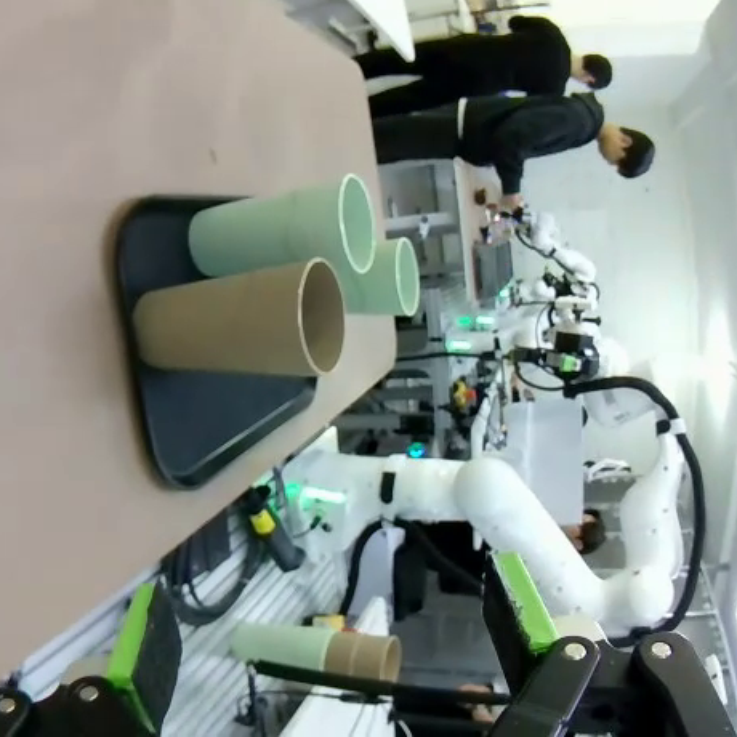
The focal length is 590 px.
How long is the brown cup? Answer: I make the brown cup about 166 mm.
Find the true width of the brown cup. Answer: Around 72 mm, I'd say.
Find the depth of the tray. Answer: About 584 mm from the camera.
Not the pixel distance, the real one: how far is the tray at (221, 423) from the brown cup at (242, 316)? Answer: About 203 mm, straight-line.
